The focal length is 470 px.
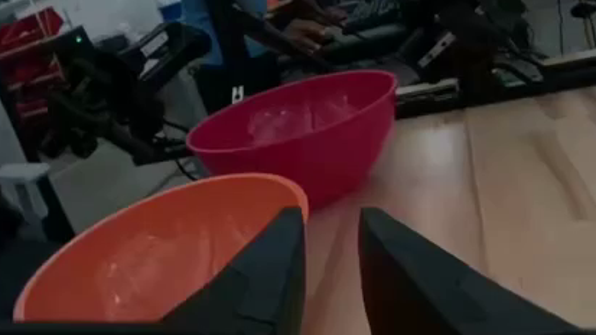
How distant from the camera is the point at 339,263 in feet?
1.431

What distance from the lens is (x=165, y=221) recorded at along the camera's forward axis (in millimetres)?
428

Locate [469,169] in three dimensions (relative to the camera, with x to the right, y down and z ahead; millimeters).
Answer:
(191, 2, 532)

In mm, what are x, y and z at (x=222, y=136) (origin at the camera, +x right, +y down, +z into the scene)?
(-100, -42, 620)

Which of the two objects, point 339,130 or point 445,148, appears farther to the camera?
point 445,148

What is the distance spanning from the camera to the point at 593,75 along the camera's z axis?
25.77 inches

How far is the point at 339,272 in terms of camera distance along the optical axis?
42.4 centimetres

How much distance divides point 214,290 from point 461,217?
1.364 feet

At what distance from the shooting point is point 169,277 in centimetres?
41.2

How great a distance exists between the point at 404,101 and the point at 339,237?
1.122 ft

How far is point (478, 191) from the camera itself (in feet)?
1.587

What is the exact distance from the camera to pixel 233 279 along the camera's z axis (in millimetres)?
72

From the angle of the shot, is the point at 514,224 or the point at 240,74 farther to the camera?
the point at 240,74

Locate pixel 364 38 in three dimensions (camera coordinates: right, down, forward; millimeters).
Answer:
(167, -328, 1184)

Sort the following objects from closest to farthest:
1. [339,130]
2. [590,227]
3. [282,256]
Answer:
[282,256] → [590,227] → [339,130]

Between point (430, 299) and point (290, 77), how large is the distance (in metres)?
0.720

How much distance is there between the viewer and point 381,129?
1.727ft

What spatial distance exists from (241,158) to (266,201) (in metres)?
0.085

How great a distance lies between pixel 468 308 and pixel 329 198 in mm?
474

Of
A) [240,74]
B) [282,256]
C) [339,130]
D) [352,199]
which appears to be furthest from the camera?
[240,74]

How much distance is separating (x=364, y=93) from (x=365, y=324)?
1.079 feet

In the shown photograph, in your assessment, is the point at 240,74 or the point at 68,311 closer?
the point at 68,311

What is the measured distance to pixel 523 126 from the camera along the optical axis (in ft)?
1.962
